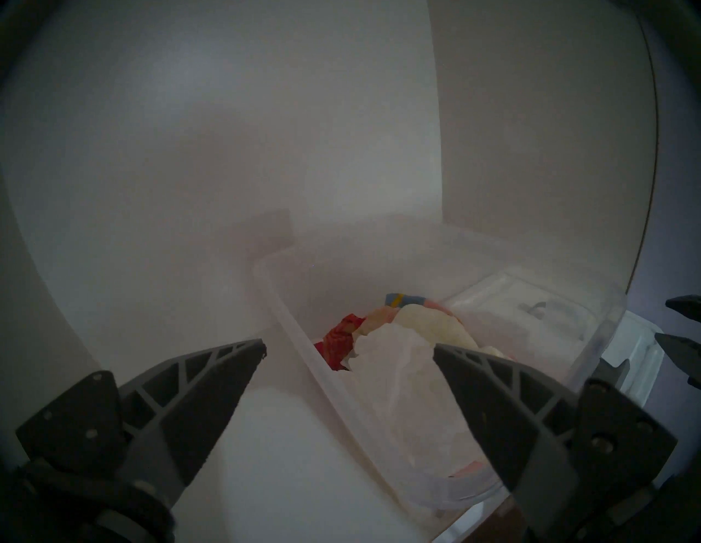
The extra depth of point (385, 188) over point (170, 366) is 608 millimetres.
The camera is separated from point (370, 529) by 261 millimetres.
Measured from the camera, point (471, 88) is 576 millimetres away.
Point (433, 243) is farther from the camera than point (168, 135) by 434 millimetres.
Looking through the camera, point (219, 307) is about 557 millimetres away.
